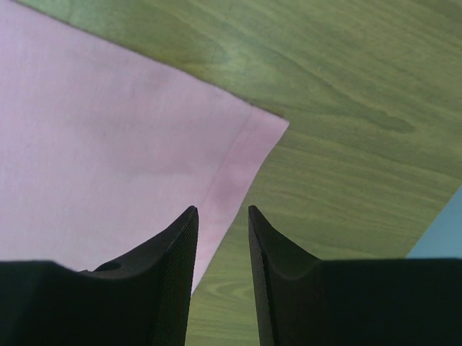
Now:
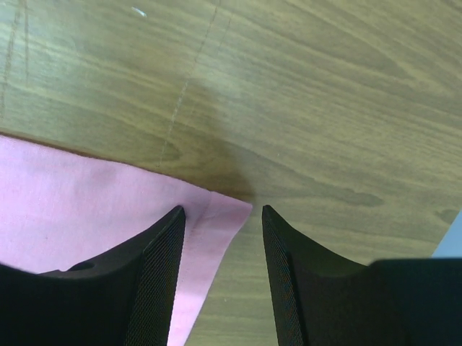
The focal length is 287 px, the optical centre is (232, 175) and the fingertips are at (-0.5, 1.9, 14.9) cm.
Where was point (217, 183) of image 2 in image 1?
[259, 91]
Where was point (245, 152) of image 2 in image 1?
[288, 62]
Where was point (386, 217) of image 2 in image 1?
[416, 146]
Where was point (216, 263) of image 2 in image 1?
[251, 177]
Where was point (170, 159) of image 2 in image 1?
[219, 62]
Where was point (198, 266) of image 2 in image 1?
[232, 179]
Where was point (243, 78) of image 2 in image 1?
out of view
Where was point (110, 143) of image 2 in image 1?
[166, 41]
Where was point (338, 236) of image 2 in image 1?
[367, 160]
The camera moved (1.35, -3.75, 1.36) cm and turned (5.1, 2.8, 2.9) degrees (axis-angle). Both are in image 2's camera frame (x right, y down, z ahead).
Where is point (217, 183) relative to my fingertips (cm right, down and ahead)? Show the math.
In image 1: (259, 91)
Lens distortion: small
With the camera's turn undone = (259, 91) rotated by (-5.1, -2.8, -2.9) degrees = (241, 117)
Shift in y = 117 - 183 = -66 px
Pixels from centre = 117 - 175 = -58 px
Depth = (focal length * move down - pixels from centre * move ahead) / shift = (287 * (-3.75) - (-58) * 1.36) / (-66) = (-1076.25 - (-78.88)) / (-66) = -997.37 / (-66) = 15.1 cm
Right of the camera = (x - centre x) * depth / focal length = (217 - 232) * 15.1 / 287 = -0.8 cm
Down from the camera = (y - centre y) * depth / focal length = (183 - 175) * 15.1 / 287 = 0.4 cm
From the fingertips = (right, down, depth) - fingertips = (-0.8, 0.4, 15.1) - (-0.5, 1.9, 14.9) = (-0.3, -1.5, 0.2) cm
Would the fingertips close on that exact spot? maybe
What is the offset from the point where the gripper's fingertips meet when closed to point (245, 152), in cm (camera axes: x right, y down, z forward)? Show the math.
In image 1: (288, 62)
Lens distortion: small
With the camera's turn undone = (288, 62) rotated by (-5.1, -2.8, -2.9) degrees = (267, 89)
Shift in y = 89 - 152 = -63 px
Pixels from centre = 89 - 175 = -86 px
Depth = (focal length * move down - pixels from centre * move ahead) / shift = (287 * (-3.75) - (-86) * 1.36) / (-63) = (-1076.25 - (-116.96)) / (-63) = -959.29 / (-63) = 15.2 cm
Right of the camera = (x - centre x) * depth / focal length = (245 - 232) * 15.2 / 287 = 0.7 cm
Down from the camera = (y - centre y) * depth / focal length = (152 - 175) * 15.2 / 287 = -1.2 cm
From the fingertips = (right, down, depth) - fingertips = (0.7, -1.2, 15.2) - (-0.5, 1.9, 14.9) = (1.2, -3.1, 0.3) cm
Would the fingertips close on that exact spot? no
